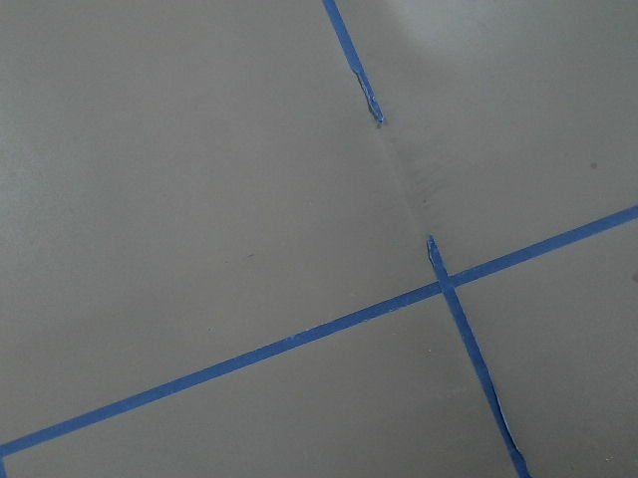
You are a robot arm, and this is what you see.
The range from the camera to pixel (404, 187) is 0.394 m.
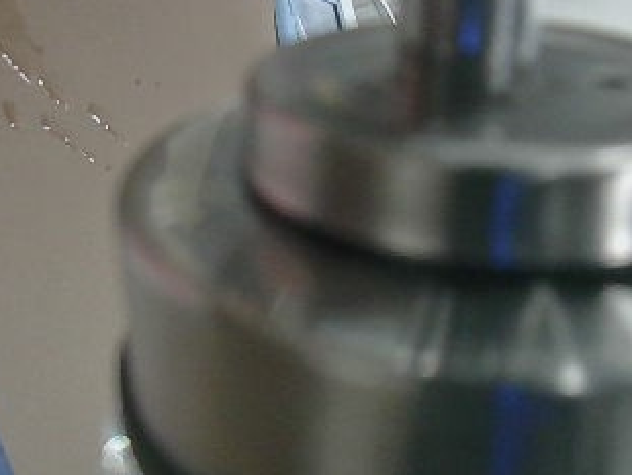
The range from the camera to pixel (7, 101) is 0.353 m.
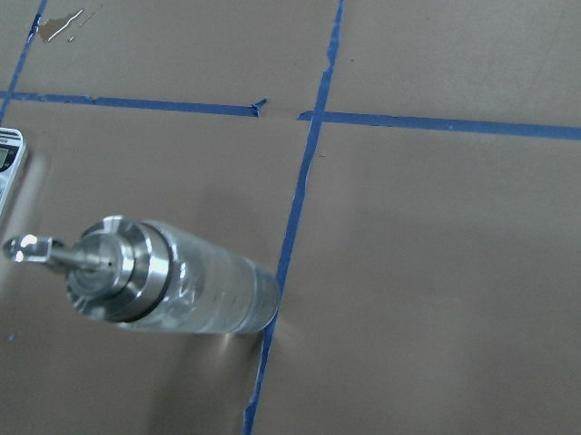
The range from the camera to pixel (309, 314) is 0.337 m.
